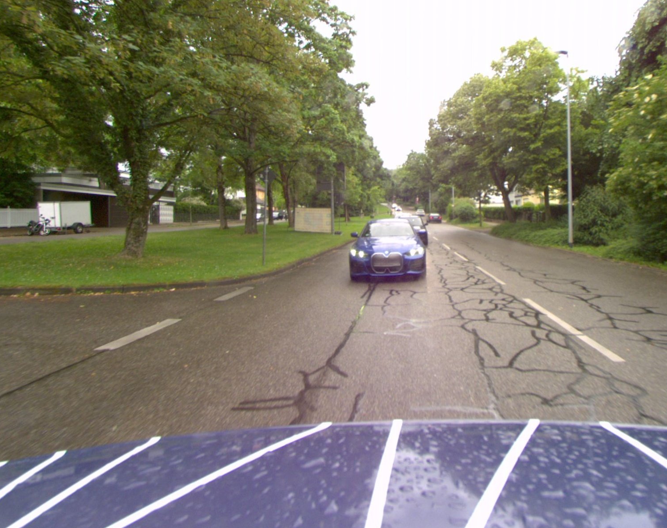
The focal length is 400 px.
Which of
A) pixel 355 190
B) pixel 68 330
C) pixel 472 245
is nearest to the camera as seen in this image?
pixel 68 330

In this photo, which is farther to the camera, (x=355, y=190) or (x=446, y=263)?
(x=355, y=190)

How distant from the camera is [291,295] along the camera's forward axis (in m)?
9.15

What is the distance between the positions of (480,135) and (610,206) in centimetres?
1251

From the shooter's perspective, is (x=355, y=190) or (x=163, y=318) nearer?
(x=163, y=318)

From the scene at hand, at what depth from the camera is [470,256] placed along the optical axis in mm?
14495

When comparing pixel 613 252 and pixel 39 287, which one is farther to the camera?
pixel 613 252

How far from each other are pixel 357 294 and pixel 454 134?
2638 cm

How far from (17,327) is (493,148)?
22610 mm

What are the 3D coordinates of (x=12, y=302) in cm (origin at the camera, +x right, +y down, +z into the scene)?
(-578, 64, 875)

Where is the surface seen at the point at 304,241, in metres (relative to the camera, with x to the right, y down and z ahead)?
(-1.31, -1.32, 22.91)

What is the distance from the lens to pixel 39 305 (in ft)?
28.4

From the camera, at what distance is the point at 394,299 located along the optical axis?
8.09 m

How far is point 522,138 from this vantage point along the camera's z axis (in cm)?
1845

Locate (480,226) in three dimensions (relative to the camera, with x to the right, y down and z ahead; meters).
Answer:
(15.08, -3.73, 38.51)

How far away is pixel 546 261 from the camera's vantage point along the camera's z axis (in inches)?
501

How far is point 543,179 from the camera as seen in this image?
18497mm

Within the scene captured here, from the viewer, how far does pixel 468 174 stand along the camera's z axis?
3210 cm

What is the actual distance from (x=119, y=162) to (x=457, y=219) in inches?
1563

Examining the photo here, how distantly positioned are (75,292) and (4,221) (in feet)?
87.2

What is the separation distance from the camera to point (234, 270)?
40.9 feet

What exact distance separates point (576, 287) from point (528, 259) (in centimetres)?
534

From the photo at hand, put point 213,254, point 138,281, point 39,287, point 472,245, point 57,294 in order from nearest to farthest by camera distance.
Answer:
1. point 57,294
2. point 39,287
3. point 138,281
4. point 213,254
5. point 472,245
